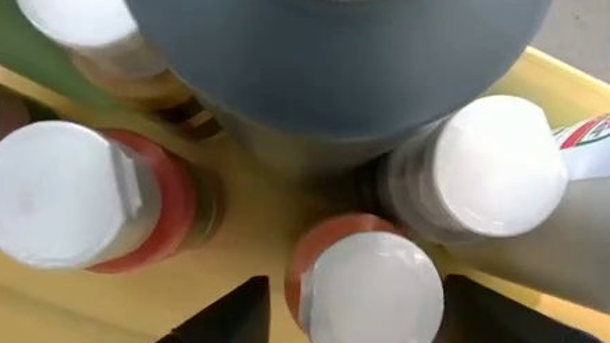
What move in the gripper's own frame would carry the fingertips to the red bottle seen at (x=64, y=199)? [m]
Answer:
Left by 0.056 m, up by 0.032 m, back by 0.021 m
How far do the arm's fingertips sit from the white cap seen at (x=368, y=302)? [m]
Answer:
About 0.029 m
